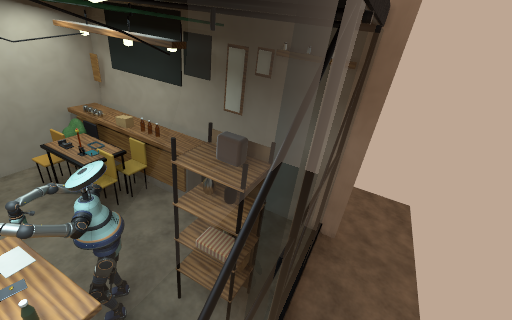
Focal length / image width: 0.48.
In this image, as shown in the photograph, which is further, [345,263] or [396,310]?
[345,263]

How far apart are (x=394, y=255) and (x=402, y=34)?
2.882 meters

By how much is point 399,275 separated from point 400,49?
9.076ft

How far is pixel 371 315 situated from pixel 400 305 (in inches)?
17.01

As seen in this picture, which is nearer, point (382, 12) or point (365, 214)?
point (382, 12)

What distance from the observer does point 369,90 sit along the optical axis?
274.4 cm

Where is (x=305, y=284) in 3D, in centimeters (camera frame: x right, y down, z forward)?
(59.2, 148.9, 294.7)

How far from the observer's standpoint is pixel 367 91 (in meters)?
2.757

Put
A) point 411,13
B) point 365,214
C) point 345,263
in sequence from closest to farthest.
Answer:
point 411,13 → point 345,263 → point 365,214

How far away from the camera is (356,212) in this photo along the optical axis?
4.319m

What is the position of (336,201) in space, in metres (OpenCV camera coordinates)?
(1.123, 0.579, 3.438)

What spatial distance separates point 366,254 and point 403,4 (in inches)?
119.77

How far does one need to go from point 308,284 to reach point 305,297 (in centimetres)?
18.0

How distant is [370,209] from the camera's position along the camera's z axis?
4448mm

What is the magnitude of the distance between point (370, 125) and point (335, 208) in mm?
1267

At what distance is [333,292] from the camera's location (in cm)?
289.9

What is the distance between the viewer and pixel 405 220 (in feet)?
14.067

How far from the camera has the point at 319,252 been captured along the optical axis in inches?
134.36

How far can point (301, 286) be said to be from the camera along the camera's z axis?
9.572 ft

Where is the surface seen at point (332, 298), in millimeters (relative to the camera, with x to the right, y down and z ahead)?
(879, 1591, 2831)

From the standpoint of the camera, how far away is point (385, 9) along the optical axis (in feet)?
6.568

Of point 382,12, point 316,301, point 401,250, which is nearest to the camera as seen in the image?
point 382,12

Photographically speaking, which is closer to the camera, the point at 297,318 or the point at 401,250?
the point at 297,318
